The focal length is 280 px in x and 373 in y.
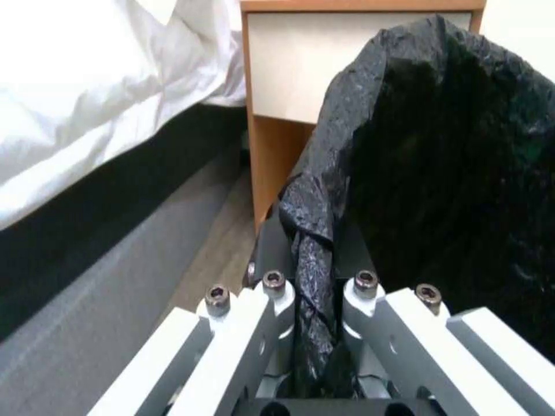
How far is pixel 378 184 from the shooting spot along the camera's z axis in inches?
6.48

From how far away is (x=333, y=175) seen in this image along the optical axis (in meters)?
0.110

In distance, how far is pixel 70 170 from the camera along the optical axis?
0.331 metres

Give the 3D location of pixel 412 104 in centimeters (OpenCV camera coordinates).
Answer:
(6.7, -4.0, 14.1)

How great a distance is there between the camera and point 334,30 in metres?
0.470

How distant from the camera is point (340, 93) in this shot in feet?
0.408

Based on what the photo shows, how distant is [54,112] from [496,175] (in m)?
0.396

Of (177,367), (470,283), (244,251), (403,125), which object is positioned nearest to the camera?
(177,367)

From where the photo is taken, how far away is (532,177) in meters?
0.160

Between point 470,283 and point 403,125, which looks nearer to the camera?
point 403,125

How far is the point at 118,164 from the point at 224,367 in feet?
1.438

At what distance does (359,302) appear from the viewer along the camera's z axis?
0.091m

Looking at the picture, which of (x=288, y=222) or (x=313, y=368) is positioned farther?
(x=288, y=222)

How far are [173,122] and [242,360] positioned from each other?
50.4 cm

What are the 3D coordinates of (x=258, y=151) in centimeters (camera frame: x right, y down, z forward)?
(-4.7, -10.3, 65.3)

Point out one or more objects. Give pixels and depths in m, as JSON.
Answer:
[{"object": "bed", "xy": [87, 104], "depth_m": 0.324}]

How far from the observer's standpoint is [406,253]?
0.648 ft

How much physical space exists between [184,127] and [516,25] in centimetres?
74.5
